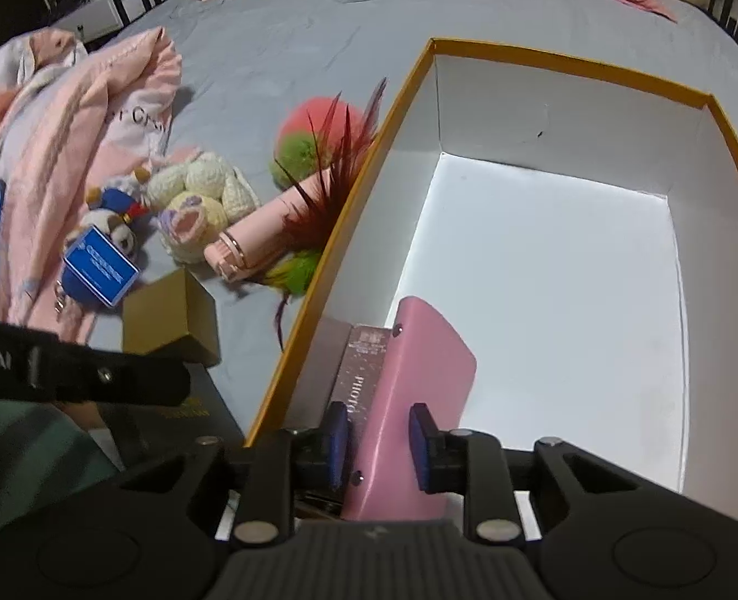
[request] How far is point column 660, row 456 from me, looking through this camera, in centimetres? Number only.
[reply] 19.3
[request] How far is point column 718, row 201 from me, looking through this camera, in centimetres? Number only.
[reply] 19.3
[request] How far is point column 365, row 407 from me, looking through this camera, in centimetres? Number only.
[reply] 14.0
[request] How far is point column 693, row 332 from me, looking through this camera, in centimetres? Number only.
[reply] 21.9
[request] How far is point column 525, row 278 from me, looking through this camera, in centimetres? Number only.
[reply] 27.2
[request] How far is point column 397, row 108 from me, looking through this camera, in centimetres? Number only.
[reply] 21.2
